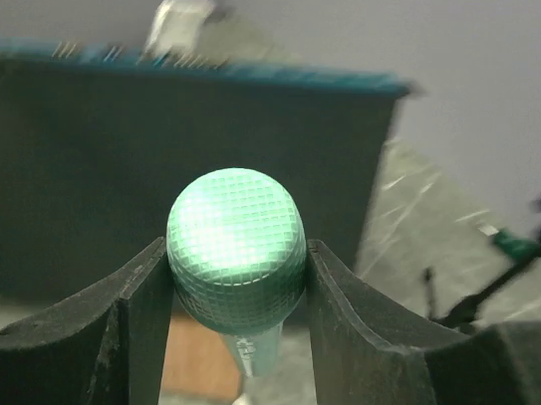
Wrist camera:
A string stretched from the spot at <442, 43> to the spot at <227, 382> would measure 0.519 meters.
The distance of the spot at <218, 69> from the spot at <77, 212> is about 0.209 meters.
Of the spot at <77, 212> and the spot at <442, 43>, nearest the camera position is the spot at <77, 212>.
